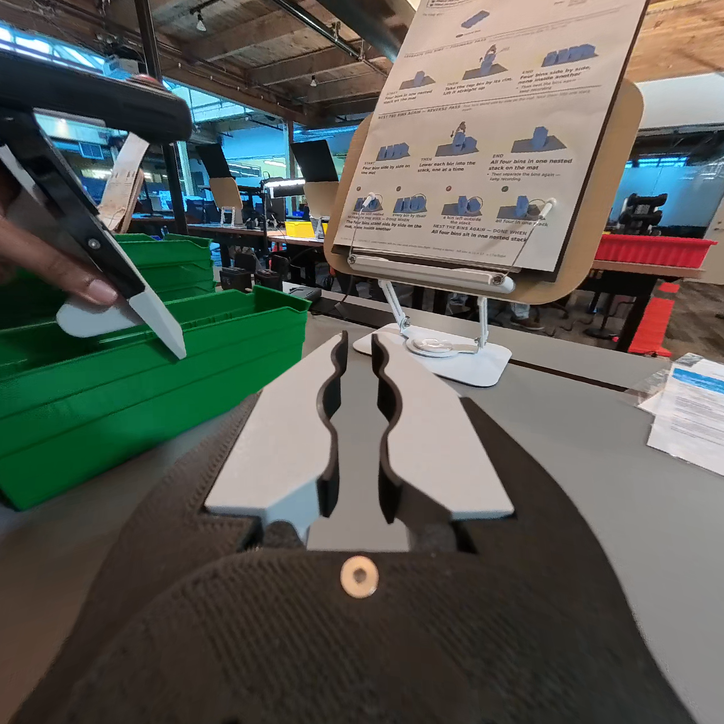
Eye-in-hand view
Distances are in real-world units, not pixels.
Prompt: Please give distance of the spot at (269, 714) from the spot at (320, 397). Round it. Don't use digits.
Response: Six centimetres.

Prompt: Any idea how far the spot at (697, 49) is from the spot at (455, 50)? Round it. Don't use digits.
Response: Seven hundred fourteen centimetres.

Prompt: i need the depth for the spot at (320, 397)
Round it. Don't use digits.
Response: Nine centimetres.

